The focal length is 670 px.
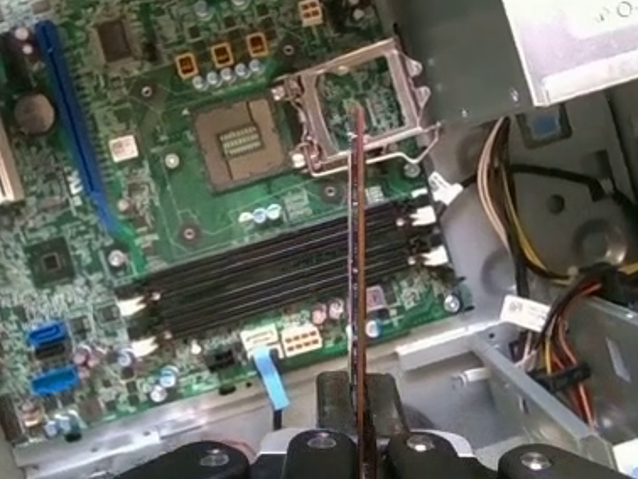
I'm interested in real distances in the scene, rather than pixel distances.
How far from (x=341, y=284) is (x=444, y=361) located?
75mm

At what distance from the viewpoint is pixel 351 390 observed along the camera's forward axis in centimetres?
15.6

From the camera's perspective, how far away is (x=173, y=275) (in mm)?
337

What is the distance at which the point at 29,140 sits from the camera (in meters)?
0.33

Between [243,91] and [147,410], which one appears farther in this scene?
[147,410]

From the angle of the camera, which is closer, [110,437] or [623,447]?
[623,447]

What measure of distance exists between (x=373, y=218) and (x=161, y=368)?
5.24 inches

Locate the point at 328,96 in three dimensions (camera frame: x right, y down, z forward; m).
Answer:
(0.005, -0.073, 0.336)

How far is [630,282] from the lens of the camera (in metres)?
0.29

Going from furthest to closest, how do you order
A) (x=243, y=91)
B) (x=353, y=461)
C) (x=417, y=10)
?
(x=243, y=91) > (x=417, y=10) > (x=353, y=461)

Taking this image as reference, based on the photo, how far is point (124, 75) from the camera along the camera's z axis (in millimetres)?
332

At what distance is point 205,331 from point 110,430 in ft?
0.25

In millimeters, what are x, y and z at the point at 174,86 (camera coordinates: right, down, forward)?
(-73, -78, 333)

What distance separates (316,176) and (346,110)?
0.04 m

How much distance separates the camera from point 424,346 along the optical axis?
1.177 feet

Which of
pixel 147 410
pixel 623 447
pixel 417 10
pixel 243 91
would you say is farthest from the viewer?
pixel 147 410

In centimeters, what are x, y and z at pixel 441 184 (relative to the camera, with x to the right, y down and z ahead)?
(6.4, -2.9, 35.0)

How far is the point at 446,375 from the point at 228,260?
0.437ft

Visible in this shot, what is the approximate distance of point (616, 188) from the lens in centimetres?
35.7

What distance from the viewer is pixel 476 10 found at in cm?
22.2

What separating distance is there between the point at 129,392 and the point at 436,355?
16.1cm

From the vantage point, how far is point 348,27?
0.33 meters
